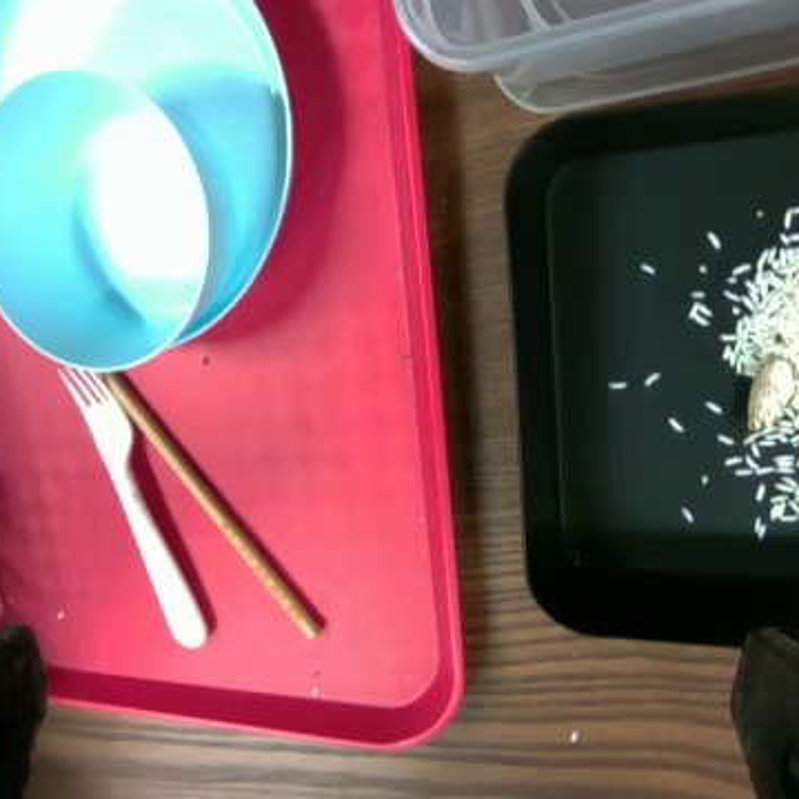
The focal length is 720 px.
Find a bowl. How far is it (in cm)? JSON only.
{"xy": [81, 185], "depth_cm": 33.4}
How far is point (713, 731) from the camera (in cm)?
30.5
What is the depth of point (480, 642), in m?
0.332
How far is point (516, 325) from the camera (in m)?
0.284
